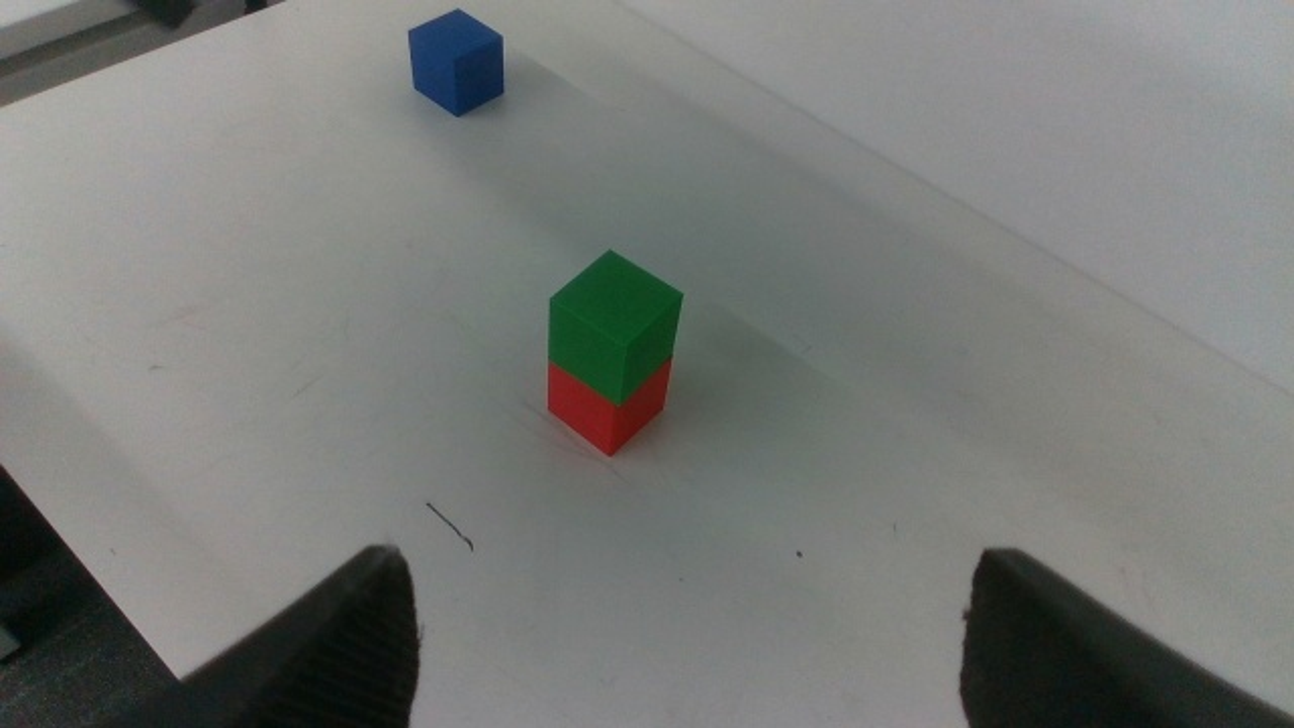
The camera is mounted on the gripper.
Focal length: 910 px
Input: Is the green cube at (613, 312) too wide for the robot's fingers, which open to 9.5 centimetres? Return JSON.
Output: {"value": false}
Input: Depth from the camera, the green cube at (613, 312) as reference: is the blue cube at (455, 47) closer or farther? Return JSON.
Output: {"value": "farther"}
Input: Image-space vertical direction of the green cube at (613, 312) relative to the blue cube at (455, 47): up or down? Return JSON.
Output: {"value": "down"}
